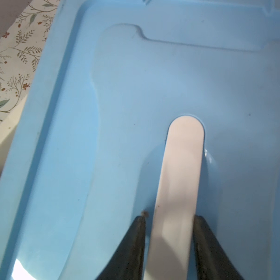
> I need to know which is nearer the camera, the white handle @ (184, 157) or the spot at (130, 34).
Going with the white handle @ (184, 157).
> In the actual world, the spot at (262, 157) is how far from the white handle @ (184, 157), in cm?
Roughly 5.0 centimetres.
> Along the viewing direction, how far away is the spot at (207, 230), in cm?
The camera is 7.5 centimetres from the spot at (207, 230).
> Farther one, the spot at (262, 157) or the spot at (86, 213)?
Farther: the spot at (86, 213)
